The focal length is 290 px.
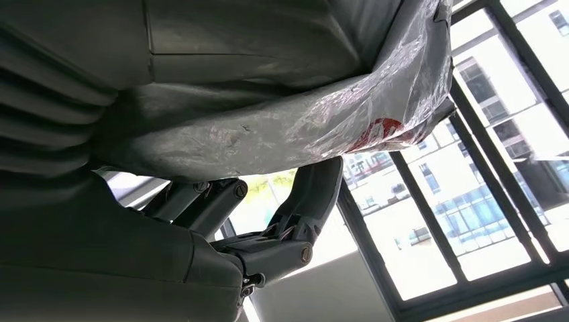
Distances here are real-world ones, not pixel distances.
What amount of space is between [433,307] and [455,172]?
42.14 inches

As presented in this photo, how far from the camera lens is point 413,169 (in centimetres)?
246.4

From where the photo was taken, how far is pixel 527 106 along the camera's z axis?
2.281 metres

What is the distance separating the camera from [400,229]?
2.411 metres

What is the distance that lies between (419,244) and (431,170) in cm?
62.0

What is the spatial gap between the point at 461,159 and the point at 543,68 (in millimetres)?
948

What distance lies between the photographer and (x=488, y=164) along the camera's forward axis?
2262mm

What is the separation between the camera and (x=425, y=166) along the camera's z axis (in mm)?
2435

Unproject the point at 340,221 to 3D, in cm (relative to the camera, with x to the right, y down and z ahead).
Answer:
(48.9, 49.7, 252.1)

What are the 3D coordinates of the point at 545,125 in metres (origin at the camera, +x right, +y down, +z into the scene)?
(2.025, -0.303, 2.221)

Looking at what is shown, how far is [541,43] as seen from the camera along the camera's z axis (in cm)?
231.0

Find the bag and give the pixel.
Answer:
[322,100]

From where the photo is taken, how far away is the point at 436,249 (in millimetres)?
2288

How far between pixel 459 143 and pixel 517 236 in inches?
31.44

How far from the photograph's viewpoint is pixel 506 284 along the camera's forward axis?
2028 millimetres
